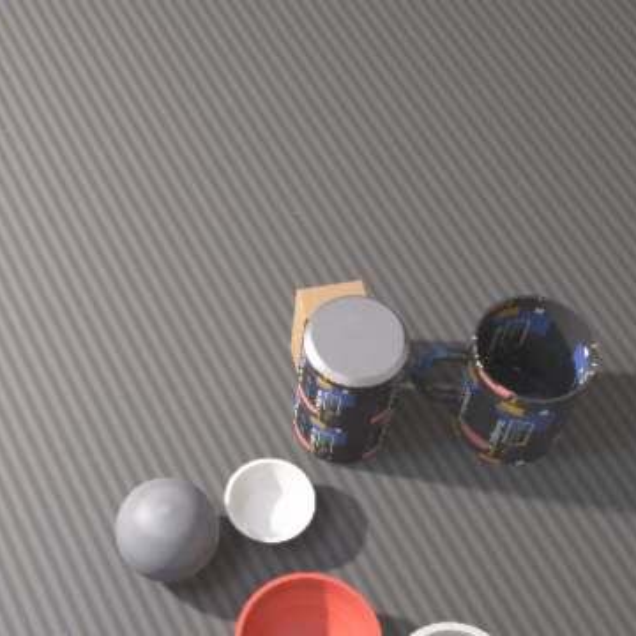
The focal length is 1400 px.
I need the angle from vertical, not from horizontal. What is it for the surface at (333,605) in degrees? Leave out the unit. 31
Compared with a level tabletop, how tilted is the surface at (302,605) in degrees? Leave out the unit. 54
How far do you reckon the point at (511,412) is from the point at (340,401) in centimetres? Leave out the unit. 11.3
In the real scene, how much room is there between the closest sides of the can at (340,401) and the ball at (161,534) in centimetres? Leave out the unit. 8.4
